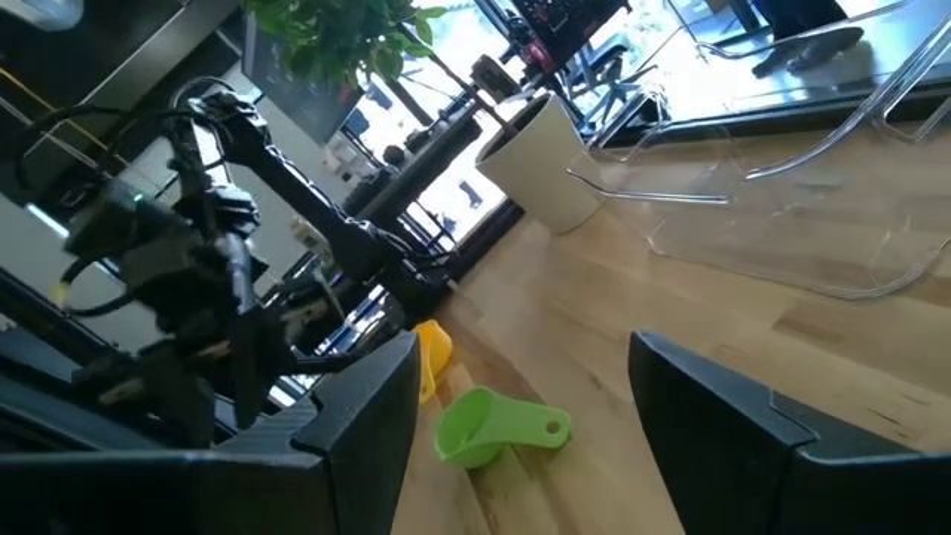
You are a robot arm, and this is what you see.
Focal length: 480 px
From the fingertips, how far forward (along the gripper axis) is the green cup?
Options: 21 cm | 41 cm
21 cm

how much up/down does the arm need to go, in the gripper frame, to face the green cup straight on
Options: 19 cm up | 19 cm down
19 cm down

